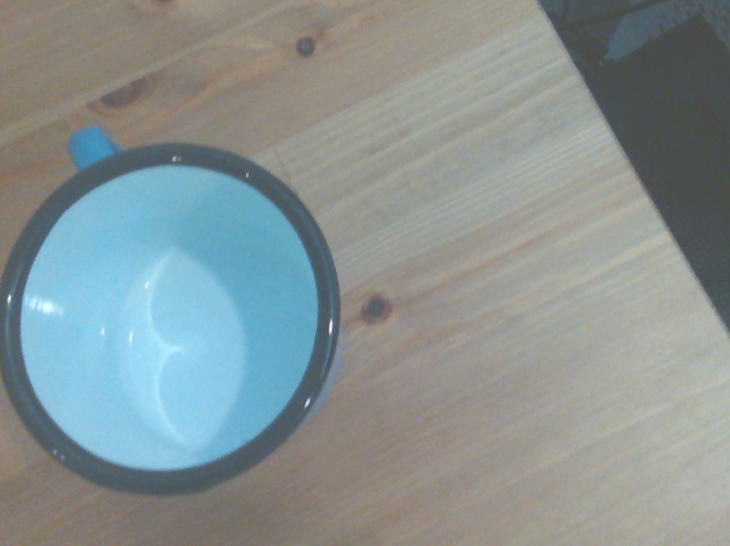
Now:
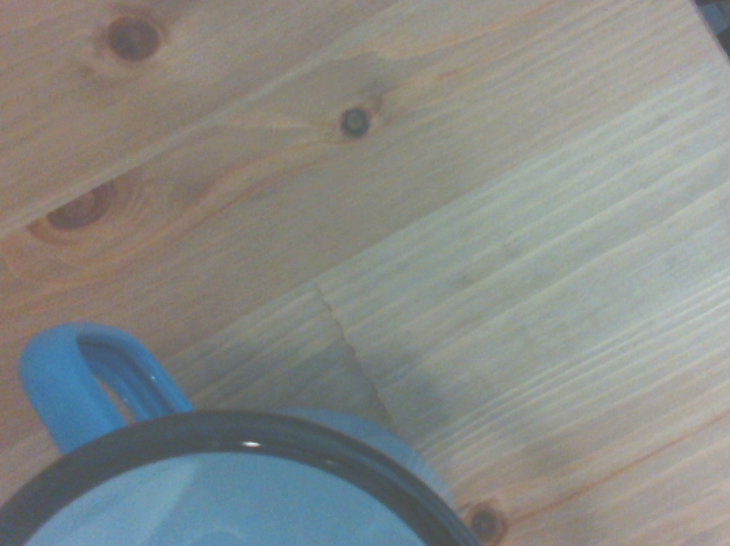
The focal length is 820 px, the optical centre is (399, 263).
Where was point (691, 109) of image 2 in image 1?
[523, 47]
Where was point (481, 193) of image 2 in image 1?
[386, 95]
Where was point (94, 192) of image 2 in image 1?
[132, 84]
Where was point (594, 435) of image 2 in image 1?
[450, 250]
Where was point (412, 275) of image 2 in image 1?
[338, 145]
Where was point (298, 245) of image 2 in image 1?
[264, 123]
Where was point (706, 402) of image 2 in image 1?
[522, 231]
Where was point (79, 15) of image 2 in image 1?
out of view
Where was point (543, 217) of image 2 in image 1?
[424, 112]
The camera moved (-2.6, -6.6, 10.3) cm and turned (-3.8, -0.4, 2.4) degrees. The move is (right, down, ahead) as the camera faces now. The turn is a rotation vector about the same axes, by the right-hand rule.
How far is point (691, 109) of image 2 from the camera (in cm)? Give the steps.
Same point in image 1: (523, 47)
Lens distortion: small
With the camera's turn undone = (523, 47) rotated by (3.8, 0.4, -2.4) degrees = (521, -18)
Shift in x = 521 - 691 = -170 px
Pixels from centre = 521 - 399 = 122 px
Depth = (focal length × move right - pixels from centre × move ahead) / shift = (820 × (-2.6) - 122 × 10.3) / (-170) = (-2132 - 1256.6) / (-170) = -3388.6 / (-170) = 19.9 cm
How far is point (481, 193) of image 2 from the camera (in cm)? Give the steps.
Same point in image 1: (386, 95)
Lens distortion: small
With the camera's turn undone = (386, 95) rotated by (3.8, 0.4, -2.4) degrees = (383, 38)
Shift in y = 38 - 193 = -155 px
Pixels from centre = 38 - 263 = -225 px
Depth = (focal length × move down - pixels from centre × move ahead) / shift = (820 × (-6.6) - (-225) × 10.3) / (-155) = (-5412 - (-2317.5)) / (-155) = -3094.5 / (-155) = 20.0 cm
